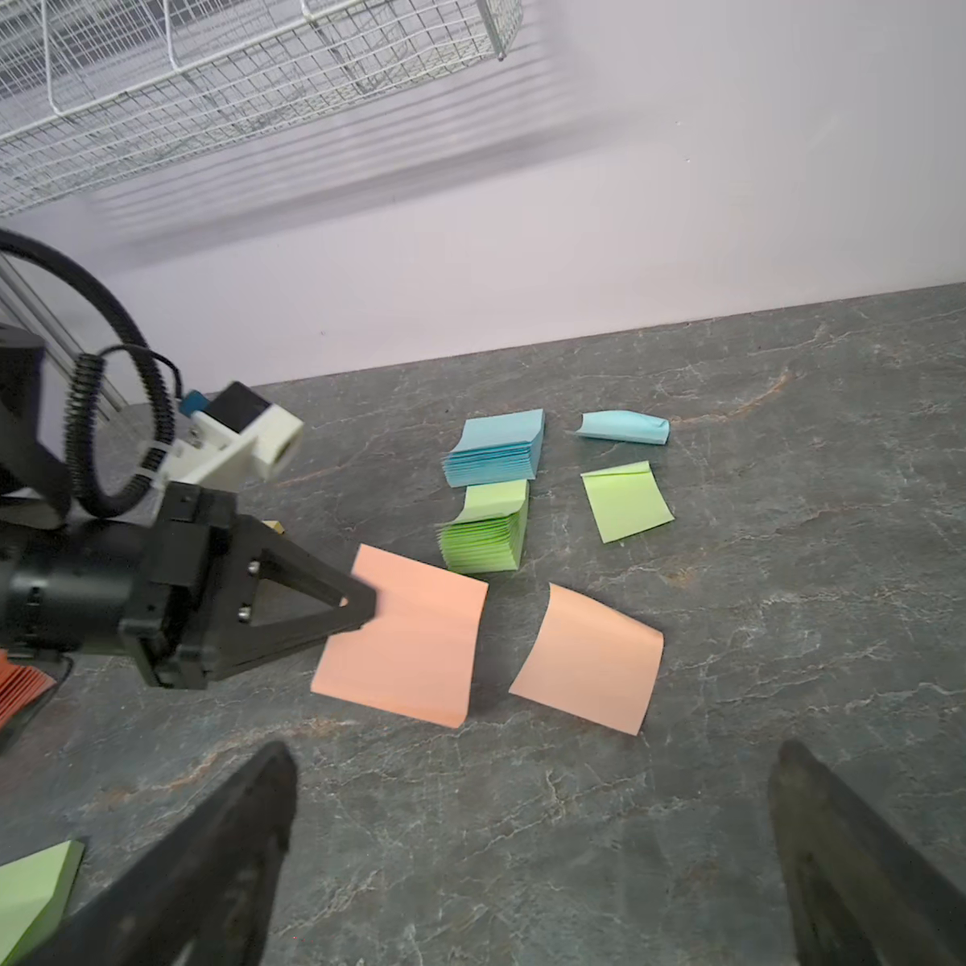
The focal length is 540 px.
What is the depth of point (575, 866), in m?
0.25
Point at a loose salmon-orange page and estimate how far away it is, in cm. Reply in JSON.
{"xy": [585, 661], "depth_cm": 31.8}
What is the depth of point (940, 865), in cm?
21.8
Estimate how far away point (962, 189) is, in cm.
44.1
